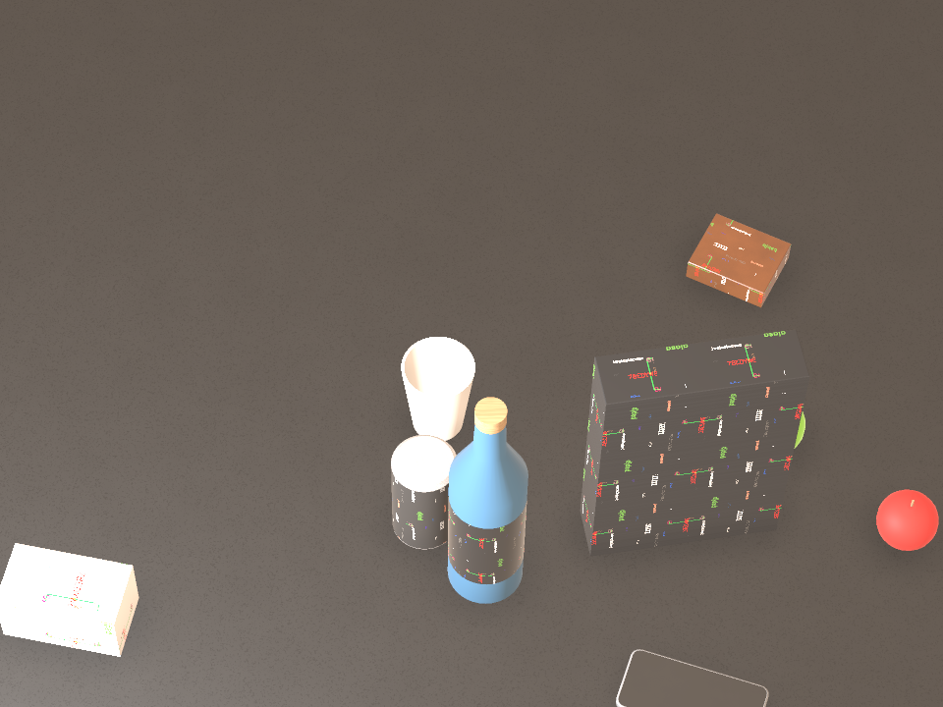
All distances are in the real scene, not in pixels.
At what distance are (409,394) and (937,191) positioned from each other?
0.675 meters

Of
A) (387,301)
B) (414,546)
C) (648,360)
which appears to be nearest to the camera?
(648,360)

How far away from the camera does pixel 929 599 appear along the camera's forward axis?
105.52 inches

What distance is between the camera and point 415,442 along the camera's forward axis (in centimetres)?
263.2

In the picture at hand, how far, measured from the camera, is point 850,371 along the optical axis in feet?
9.292

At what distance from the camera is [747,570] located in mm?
2696

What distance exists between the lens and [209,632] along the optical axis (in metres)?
2.648

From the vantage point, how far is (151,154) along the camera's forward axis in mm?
2982

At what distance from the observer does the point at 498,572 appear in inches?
103.23

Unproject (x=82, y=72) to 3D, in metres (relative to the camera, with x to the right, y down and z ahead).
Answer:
(-0.446, -0.323, 3.047)

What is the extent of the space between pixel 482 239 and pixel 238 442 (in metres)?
0.368

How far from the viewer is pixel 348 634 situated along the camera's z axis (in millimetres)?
2649

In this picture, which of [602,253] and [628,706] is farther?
[602,253]

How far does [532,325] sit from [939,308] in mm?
442

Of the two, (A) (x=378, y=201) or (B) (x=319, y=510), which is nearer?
(B) (x=319, y=510)

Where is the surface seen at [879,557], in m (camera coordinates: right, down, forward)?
(0.416, 0.208, 2.707)

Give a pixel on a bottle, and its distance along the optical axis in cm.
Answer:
[487,511], 251.8 cm

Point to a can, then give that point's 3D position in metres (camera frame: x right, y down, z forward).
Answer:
[421,491], at (-0.049, 0.135, 2.605)

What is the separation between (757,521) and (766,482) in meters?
0.077
